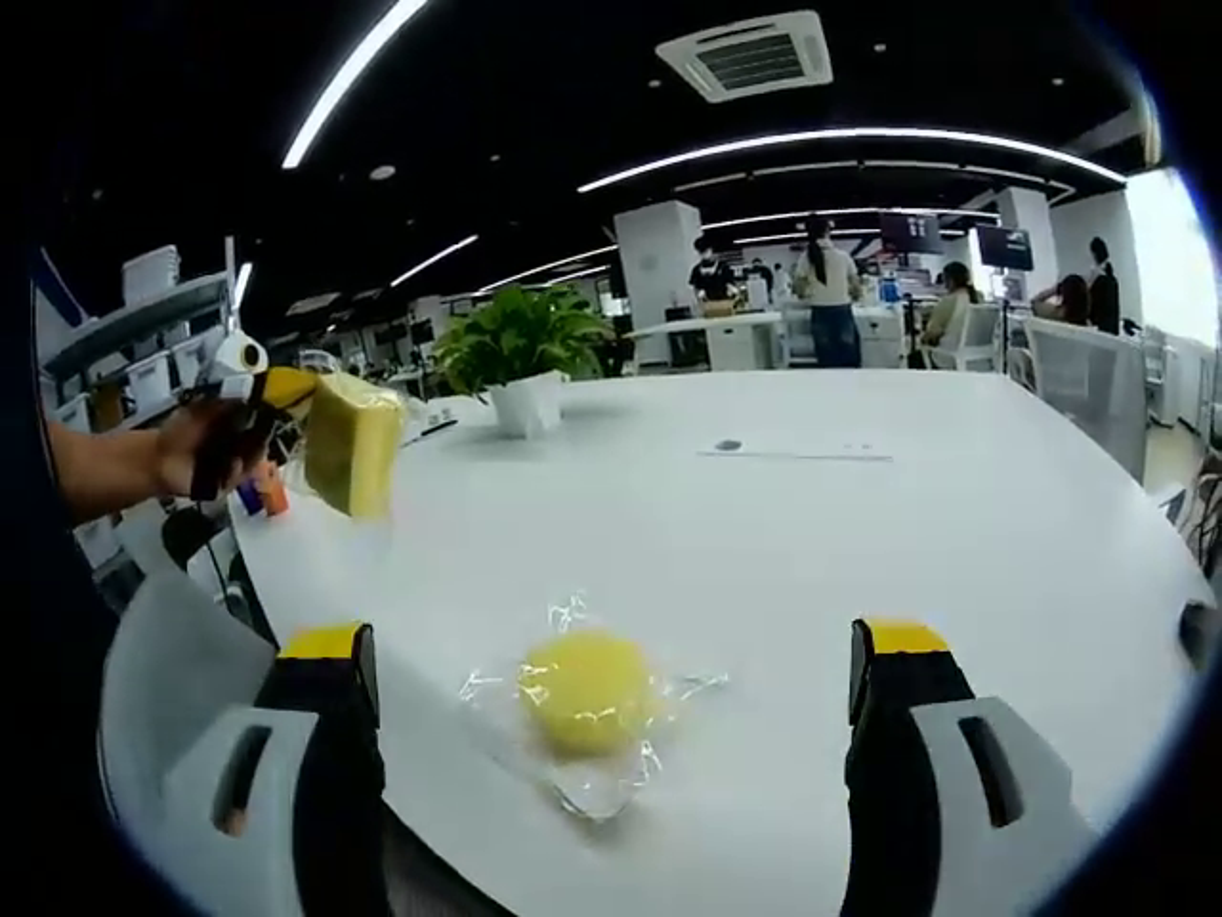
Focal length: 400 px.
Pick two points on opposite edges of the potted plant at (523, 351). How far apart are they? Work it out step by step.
Real size ≈ 28.0 cm
Opposite edges: (489, 392), (574, 293)
Size in the image = sqrt((574 - 489)^2 + (392 - 293)^2) = 130 px
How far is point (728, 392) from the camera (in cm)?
95.3
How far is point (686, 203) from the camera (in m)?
4.896
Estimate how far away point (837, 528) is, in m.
0.356
